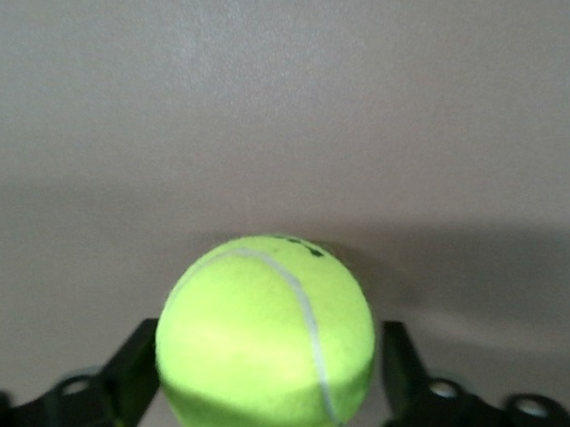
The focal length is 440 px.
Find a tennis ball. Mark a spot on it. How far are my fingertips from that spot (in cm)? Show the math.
Where the fingertips would meet: pixel (277, 336), depth ≈ 16.4 cm
Tennis ball: pixel (264, 334), depth ≈ 11.7 cm
Forward = object depth − fingertip depth = 11.7 − 16.4 = -4.7 cm
Right of the fingertips ≈ 0.0 cm
Down from the fingertips ≈ -1.8 cm
Total distance = √(forward² + right² + down²) = √((-4.7)² + 0.0² + (-1.8)²) = 5.0 cm
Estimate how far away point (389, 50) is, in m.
0.15
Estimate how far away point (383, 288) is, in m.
0.16
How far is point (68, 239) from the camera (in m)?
0.17
